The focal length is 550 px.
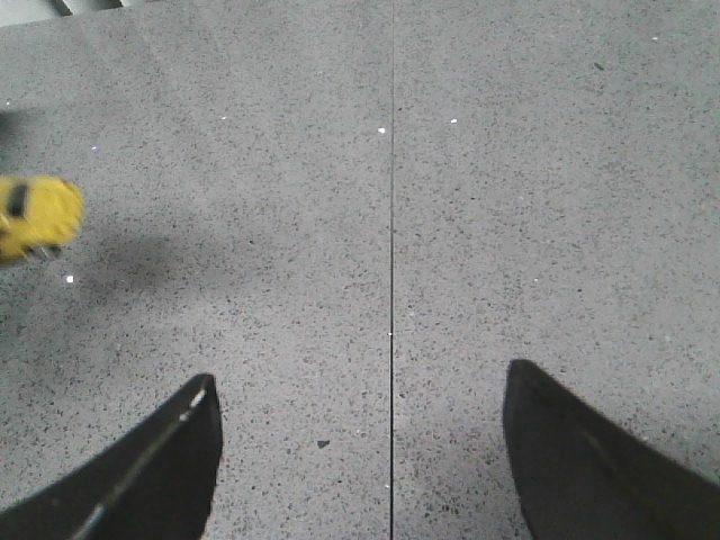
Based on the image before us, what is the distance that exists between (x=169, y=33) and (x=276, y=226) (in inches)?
11.97

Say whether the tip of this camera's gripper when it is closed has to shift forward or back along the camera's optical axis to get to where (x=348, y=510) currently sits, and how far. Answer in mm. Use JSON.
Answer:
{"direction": "forward", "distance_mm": 197}

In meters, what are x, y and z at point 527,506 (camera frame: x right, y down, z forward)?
(0.032, 0.046, 0.104)

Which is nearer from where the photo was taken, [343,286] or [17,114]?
[343,286]

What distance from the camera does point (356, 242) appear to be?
408 millimetres

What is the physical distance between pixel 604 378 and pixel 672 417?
0.126 ft

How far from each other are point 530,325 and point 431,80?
9.51 inches

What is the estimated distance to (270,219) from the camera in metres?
0.435

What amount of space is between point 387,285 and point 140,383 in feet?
0.597

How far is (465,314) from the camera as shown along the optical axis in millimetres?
362

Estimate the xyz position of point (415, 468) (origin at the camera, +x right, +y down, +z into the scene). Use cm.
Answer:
(3.4, 12.1, 31.9)

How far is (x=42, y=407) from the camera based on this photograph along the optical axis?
0.385 m

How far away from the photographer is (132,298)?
0.420 m

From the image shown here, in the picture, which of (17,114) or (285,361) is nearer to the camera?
(285,361)

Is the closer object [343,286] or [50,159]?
[343,286]

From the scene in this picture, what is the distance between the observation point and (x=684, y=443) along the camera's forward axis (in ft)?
0.981

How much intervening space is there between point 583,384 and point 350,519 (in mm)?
154

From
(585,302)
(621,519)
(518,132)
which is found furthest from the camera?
(518,132)

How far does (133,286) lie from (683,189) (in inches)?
15.81

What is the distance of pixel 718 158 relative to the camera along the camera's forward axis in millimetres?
388

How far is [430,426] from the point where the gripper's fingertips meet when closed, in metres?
0.227

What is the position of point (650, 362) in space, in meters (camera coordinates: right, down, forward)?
(0.171, 0.061, 0.324)

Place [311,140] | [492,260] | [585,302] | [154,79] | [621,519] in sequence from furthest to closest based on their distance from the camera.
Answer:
[154,79] > [311,140] > [492,260] > [585,302] > [621,519]

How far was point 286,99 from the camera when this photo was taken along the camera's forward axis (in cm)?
50.6

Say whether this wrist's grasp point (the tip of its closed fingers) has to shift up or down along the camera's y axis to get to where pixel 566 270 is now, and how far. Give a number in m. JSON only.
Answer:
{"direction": "up", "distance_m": 0.023}

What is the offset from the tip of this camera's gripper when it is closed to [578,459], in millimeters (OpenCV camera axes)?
(29, -3, -36)

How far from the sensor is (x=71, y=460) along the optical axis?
361 millimetres
